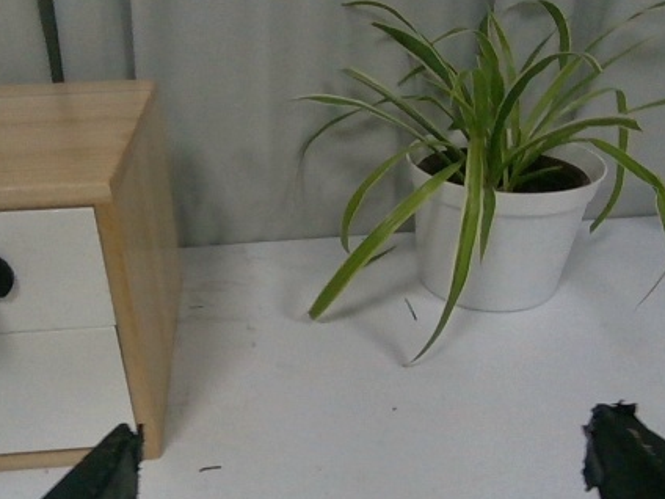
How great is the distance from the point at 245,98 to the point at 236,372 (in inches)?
11.23

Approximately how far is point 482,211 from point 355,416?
0.628 feet

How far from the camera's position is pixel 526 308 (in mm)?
615

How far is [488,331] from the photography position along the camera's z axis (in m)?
0.587

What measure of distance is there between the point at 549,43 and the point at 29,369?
1.816 ft

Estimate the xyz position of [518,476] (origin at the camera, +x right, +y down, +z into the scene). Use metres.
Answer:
(0.128, 0.157, 0.431)

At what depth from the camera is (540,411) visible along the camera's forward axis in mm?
491

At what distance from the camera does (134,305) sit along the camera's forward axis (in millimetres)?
367

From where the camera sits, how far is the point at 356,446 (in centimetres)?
45.2

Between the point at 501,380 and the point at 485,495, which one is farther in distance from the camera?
the point at 501,380

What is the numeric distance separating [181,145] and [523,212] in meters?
0.348

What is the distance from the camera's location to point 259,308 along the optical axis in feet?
2.025

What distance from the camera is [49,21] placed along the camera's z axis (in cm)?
59.0

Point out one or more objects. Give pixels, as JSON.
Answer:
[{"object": "potted plant", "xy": [496, 217]}]

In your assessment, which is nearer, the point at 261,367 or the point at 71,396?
the point at 71,396

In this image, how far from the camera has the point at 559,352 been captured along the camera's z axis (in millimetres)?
560

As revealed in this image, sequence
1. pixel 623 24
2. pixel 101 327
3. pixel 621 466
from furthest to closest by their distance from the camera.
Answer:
pixel 623 24 > pixel 101 327 > pixel 621 466

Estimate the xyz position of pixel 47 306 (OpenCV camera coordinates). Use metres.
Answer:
(-0.169, 0.034, 0.356)
